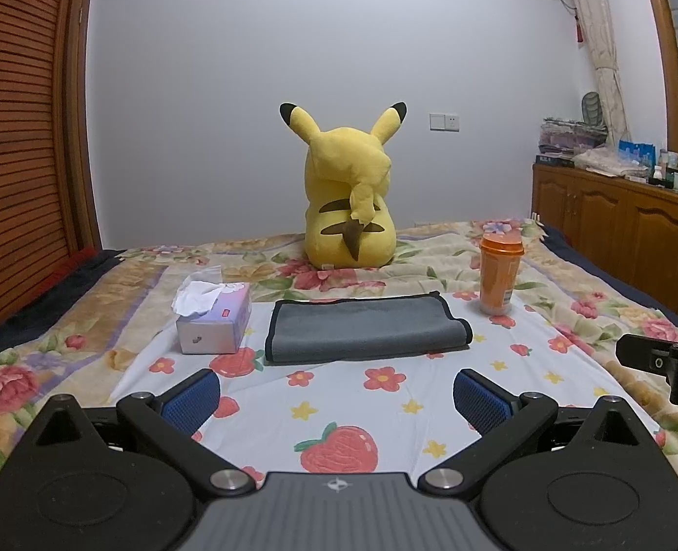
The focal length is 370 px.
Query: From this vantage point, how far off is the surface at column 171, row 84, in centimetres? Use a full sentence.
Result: The surface at column 171, row 84 is at a depth of 154.9 centimetres.
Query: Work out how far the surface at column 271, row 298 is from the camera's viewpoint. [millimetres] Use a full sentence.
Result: The camera is separated from the surface at column 271, row 298 by 753 millimetres.
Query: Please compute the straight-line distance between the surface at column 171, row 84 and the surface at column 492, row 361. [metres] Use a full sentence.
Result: From the surface at column 171, row 84 to the surface at column 492, row 361 it is 1.890 metres.
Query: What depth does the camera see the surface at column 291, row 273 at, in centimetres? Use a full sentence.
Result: The estimated depth of the surface at column 291, row 273 from the camera is 90.0 centimetres.
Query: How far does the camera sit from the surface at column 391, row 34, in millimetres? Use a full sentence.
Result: In camera coordinates, the surface at column 391, row 34 has a depth of 1587 millimetres.
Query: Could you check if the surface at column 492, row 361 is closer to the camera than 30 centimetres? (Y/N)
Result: N
